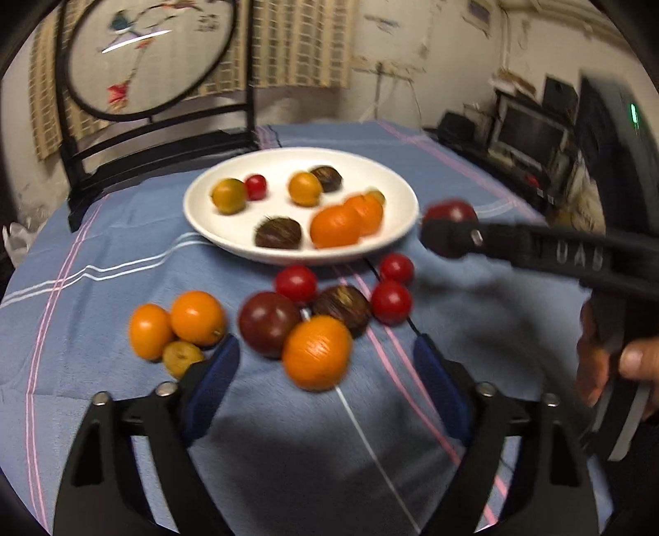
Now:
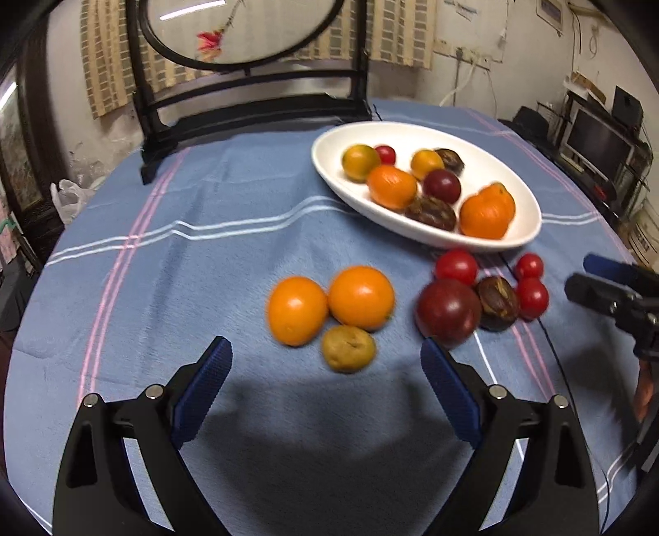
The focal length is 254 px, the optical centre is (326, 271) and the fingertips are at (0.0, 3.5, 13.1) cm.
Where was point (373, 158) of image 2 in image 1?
[239, 190]
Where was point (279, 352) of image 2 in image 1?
[145, 366]
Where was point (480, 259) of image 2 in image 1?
[337, 269]
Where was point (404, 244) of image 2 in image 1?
[254, 267]
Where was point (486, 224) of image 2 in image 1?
[331, 234]
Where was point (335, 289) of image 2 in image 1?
[172, 312]
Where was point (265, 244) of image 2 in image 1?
[146, 279]
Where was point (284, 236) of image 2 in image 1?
[159, 272]
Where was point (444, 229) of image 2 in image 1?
[281, 248]
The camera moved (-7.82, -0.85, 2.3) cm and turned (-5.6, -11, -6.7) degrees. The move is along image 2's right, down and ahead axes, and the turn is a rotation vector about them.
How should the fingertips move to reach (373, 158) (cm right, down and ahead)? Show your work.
Same point in image 1: (239, 190)
Lens distortion: too large to triangulate
Depth: about 22.2 cm
Right of the camera: about 4.5 cm
Down from the camera: about -10.7 cm
Offset = (right, down, depth) - fingertips = (4.5, -10.7, 22.2) - (0.0, 3.5, 13.1) = (4.5, -14.2, 9.1) cm
Would the fingertips close on that exact spot? no
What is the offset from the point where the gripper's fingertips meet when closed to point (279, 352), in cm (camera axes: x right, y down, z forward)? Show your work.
Same point in image 1: (145, 366)
Lens distortion: too large to triangulate
Depth: about 13.9 cm
Right of the camera: about -2.7 cm
Down from the camera: about 4.7 cm
Offset = (right, down, depth) - fingertips = (-2.7, 4.7, 13.9) - (0.0, 3.5, 13.1) = (-2.7, 1.2, 0.8) cm
Would the fingertips close on that exact spot? maybe
